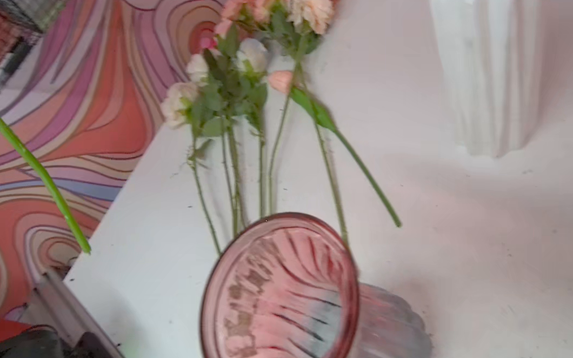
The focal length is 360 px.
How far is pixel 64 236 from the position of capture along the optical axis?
719mm

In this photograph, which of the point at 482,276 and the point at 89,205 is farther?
the point at 89,205

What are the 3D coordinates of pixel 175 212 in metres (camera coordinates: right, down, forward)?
(-0.182, 0.053, 0.601)

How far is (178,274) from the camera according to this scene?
535 mm

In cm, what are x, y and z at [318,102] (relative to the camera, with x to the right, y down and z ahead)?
(4.9, -10.9, 55.7)

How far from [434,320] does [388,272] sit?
0.063 metres

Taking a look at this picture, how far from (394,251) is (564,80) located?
254 mm

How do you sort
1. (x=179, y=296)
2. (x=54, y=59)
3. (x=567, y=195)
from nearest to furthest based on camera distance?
1. (x=567, y=195)
2. (x=179, y=296)
3. (x=54, y=59)

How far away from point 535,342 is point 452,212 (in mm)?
131

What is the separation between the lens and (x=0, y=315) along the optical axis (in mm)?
668

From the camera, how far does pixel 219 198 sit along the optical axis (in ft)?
1.860

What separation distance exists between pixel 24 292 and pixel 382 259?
67.4 centimetres

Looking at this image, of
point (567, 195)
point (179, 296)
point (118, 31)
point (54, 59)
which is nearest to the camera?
point (567, 195)

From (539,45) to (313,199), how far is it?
0.932 feet

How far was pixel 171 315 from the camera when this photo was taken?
50.7 centimetres

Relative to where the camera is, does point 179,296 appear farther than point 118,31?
No

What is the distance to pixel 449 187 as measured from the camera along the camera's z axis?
396mm

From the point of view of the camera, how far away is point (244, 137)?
1.986 feet

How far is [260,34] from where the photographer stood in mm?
692

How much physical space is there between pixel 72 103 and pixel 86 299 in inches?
12.97

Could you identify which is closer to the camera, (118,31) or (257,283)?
(257,283)

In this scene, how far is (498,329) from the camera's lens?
1.036 ft

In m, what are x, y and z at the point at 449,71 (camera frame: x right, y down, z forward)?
(0.145, -0.090, 0.322)
